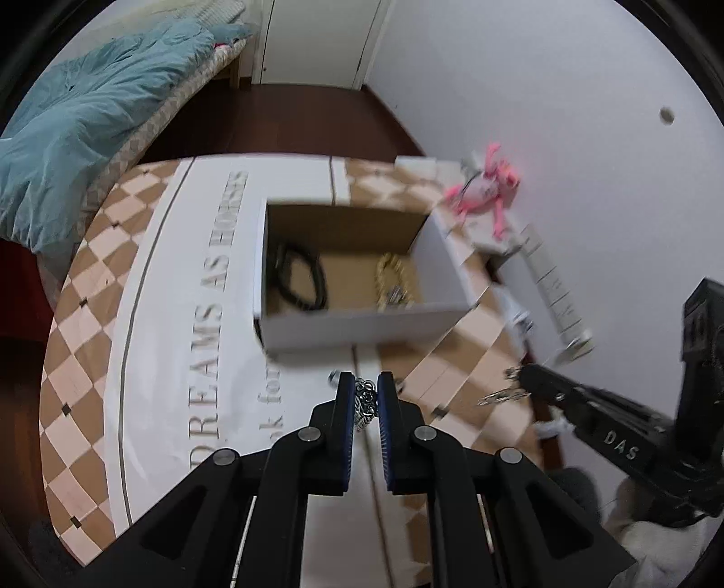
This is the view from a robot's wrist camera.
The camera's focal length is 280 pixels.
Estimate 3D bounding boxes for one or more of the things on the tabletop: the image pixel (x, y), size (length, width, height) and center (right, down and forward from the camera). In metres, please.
- white cardboard box: [349, 241]; [0.182, 0.129, 0.069]; [-0.003, -0.018, 0.257] m

